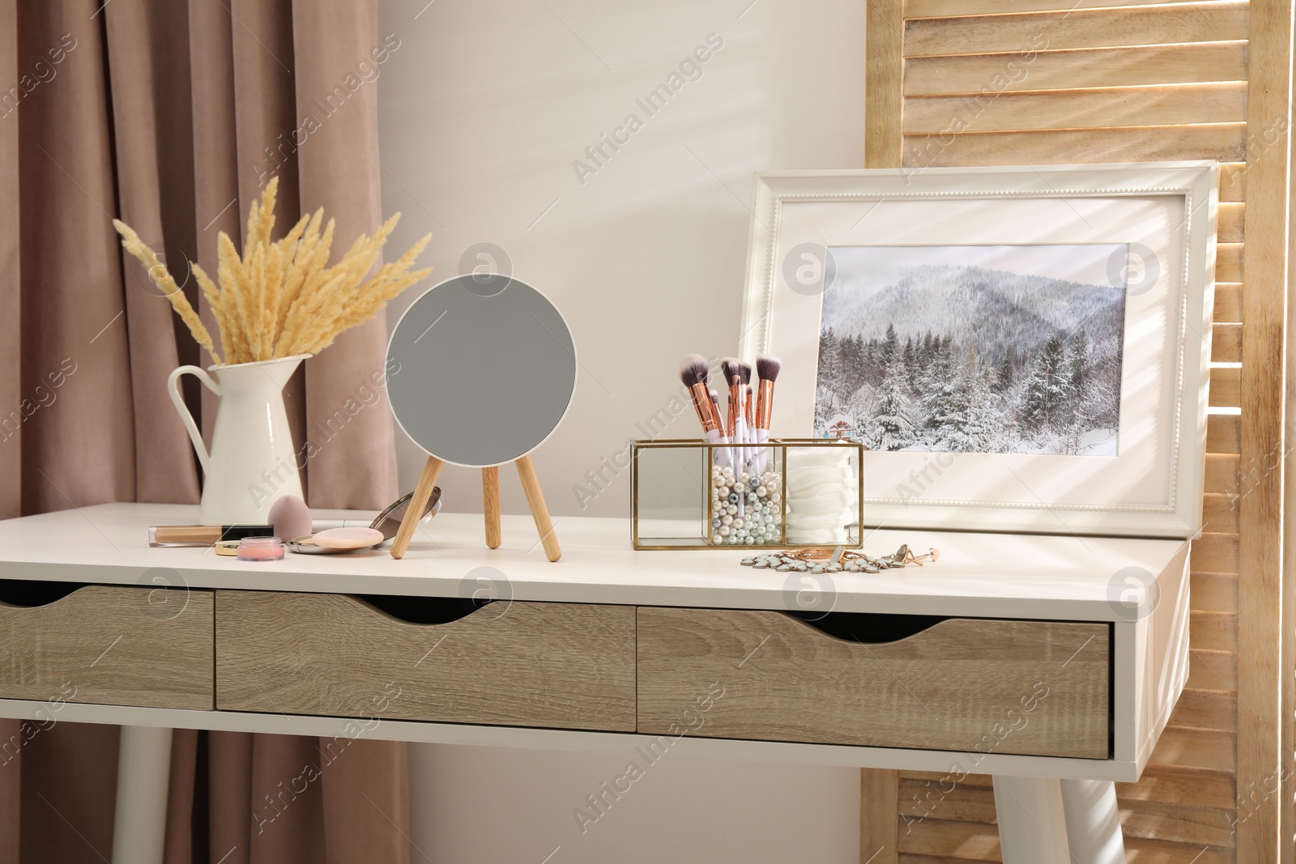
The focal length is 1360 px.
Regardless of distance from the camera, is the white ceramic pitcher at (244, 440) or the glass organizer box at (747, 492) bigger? the glass organizer box
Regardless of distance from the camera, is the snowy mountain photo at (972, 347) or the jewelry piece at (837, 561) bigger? the snowy mountain photo
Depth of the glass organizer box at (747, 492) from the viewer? 1.19 metres
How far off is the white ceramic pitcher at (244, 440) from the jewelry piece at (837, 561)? 0.58 metres
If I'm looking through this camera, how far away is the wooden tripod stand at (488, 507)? 1.22 metres
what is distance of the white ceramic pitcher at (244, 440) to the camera 1.31 metres
